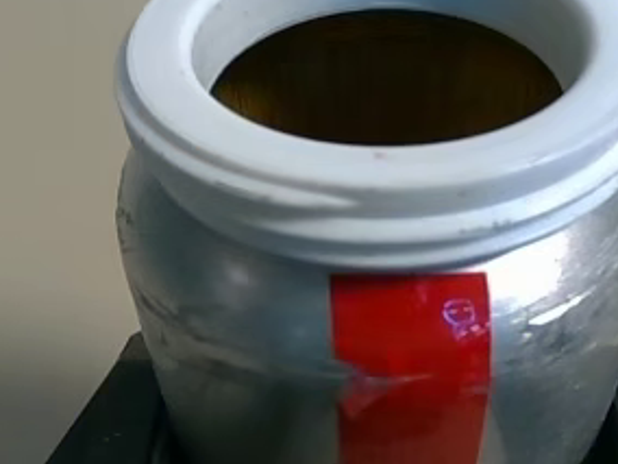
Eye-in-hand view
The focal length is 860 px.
the upright bottle at (386, 238) depth (inches) = 2.5
pixel (299, 382) observed depth (inches) = 2.7
pixel (270, 452)–the upright bottle at (386, 238) distance (inches) = 1.0
pixel (273, 410) depth (from camera) (inches) = 2.8
